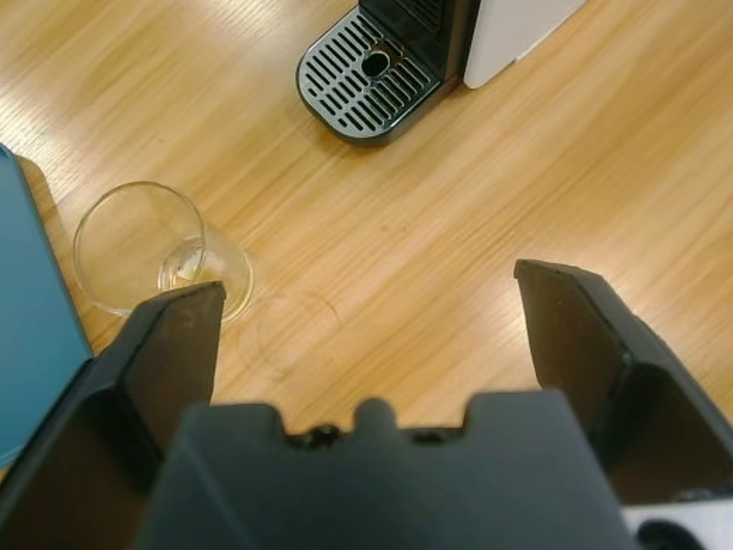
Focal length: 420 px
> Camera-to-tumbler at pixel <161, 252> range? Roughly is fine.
~0.30 m.
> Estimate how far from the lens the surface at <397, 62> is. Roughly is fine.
~0.29 m.
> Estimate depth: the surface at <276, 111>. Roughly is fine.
~0.32 m.
